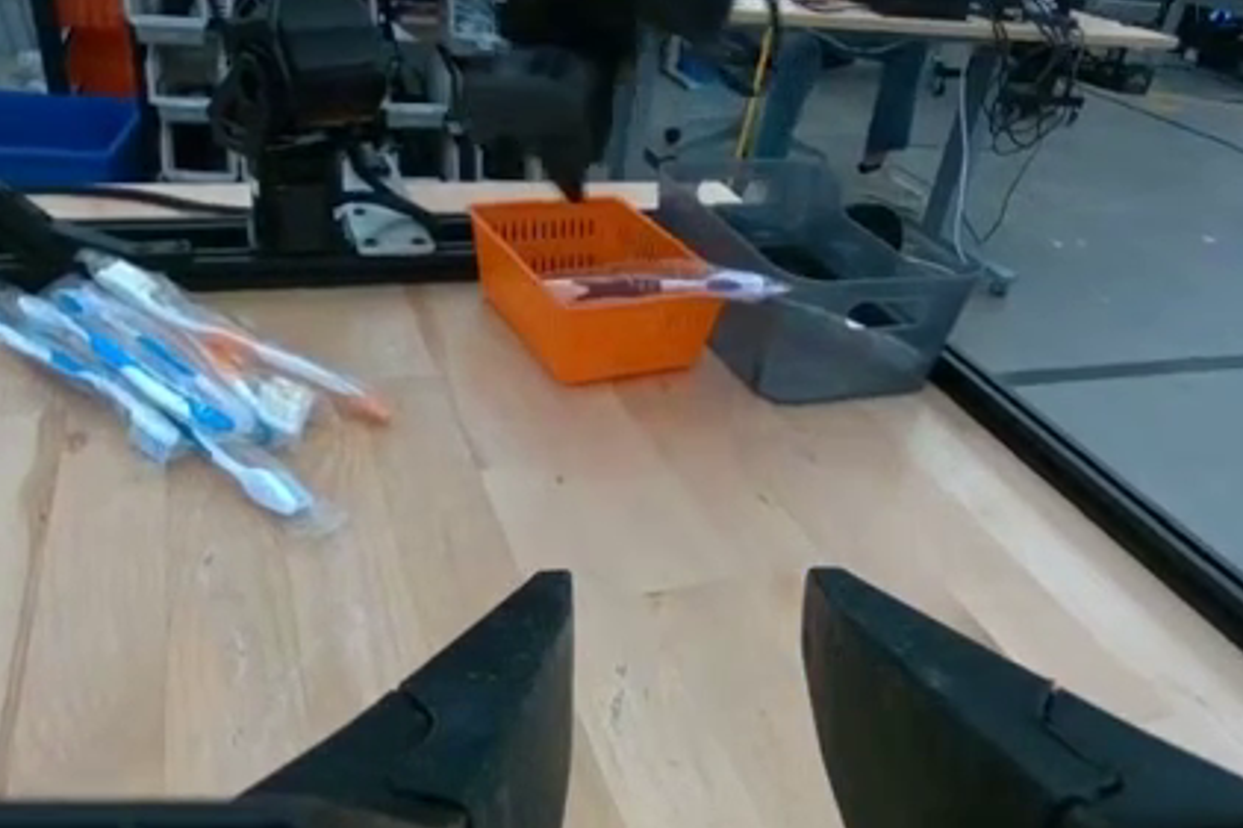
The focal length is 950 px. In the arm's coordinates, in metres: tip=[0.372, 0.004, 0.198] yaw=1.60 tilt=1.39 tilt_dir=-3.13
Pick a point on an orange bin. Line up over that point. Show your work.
Orange bin: at (599, 340)
Spot straight below the gripper: below the image
Gap right in the image: about 0.002 m
Gap up in the image: about 0.390 m
Image right, in the arm's axes = (cos(yaw), sin(yaw)) = (cos(1.60), sin(1.60)) = (-0.029, 1.000)
Image up, in the arm's axes = (-sin(yaw), cos(yaw)) = (-1.000, -0.029)
Move = gap right * image right + gap up * image up = 0.002 * (-0.029, 1.000) + 0.390 * (-1.000, -0.029) = (-0.390, -0.009) m
Goal = tip + move = (0.372, 0.004) + (-0.390, -0.009) = (-0.018, -0.005) m
Length of the move = sqrt((-0.390)^2 + (-0.009)^2) = 0.390 m
Lined up to begin with (within 0.02 m)? 0.390 >= 0.02, so no
